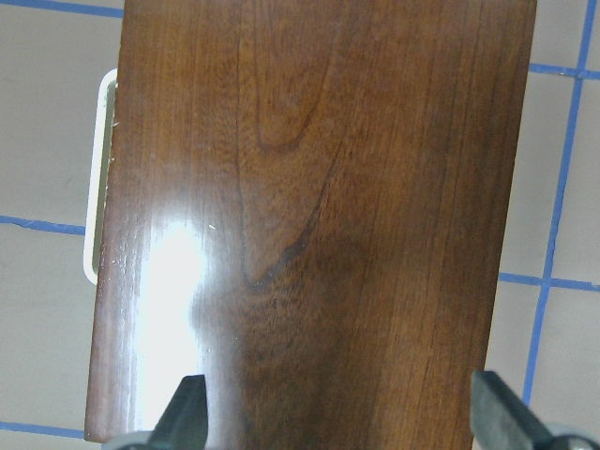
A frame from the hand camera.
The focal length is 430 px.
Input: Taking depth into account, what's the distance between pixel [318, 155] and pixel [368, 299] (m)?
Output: 0.100
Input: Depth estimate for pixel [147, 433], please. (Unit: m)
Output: 0.285
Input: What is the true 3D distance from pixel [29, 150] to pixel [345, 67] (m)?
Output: 0.393
